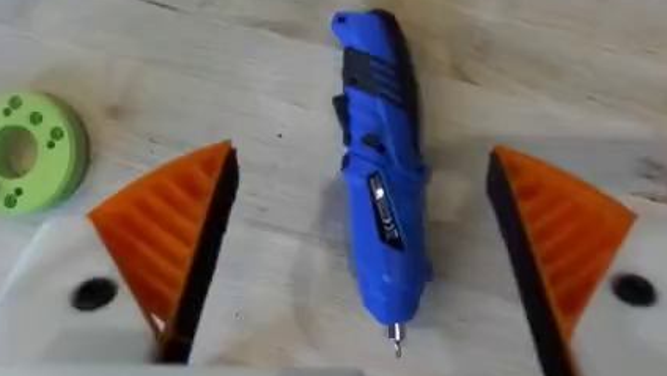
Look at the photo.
Let me check the distance from point x=128, y=158 to the blue screwdriver seen at x=376, y=178.
A) 7.3 inches
B) 3.5 inches
=> A
Estimate depth: the blue screwdriver seen at x=376, y=178.
A) 24.3 inches
B) 14.1 inches
=> B
How far off is the lime-green disc seen at x=21, y=150 from whoever took this picture?
A) 35.5 inches
B) 16.8 inches
=> B
